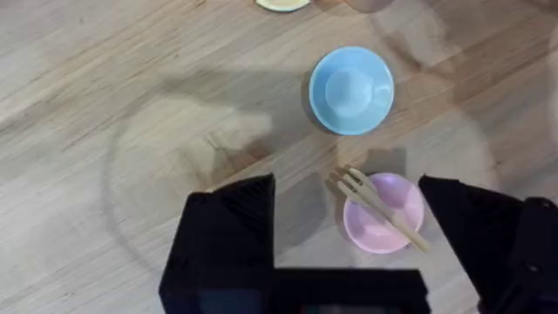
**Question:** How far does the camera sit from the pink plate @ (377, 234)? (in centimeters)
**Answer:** That's 31.4cm.

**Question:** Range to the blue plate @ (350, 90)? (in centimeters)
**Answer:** 29.7cm.

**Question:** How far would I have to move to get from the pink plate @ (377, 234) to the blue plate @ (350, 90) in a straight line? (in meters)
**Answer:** My estimate is 0.143m.

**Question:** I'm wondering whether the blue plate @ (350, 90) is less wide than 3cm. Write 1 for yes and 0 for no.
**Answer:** 0

